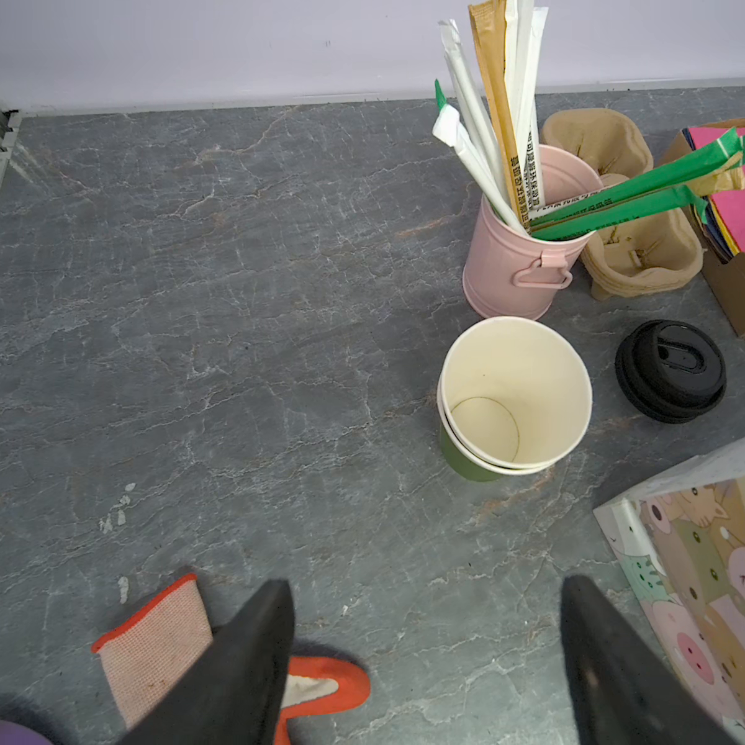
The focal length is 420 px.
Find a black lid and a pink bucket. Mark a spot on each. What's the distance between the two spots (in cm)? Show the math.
Black lid: at (670, 368), depth ≈ 35.8 cm
Pink bucket: at (517, 270), depth ≈ 33.3 cm
Offset in the image plane ≈ 15.5 cm
Depth offset = 35.8 - 33.3 = 2.5 cm
Straight-line distance = √(offset in the image plane² + depth offset²) = √(15.5² + 2.5²) = 15.7 cm
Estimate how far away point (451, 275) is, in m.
0.422
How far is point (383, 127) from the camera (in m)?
0.497
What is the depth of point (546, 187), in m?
0.359
